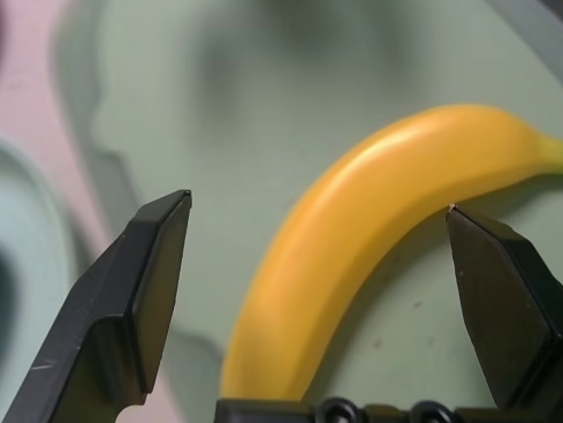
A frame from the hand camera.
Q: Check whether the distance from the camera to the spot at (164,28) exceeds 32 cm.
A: no
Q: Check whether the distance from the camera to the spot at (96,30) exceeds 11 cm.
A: yes
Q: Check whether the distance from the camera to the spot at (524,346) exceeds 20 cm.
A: no
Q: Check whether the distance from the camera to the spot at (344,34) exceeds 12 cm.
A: yes
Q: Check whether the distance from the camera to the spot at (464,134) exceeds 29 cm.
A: no
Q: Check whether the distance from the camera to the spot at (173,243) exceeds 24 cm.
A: no
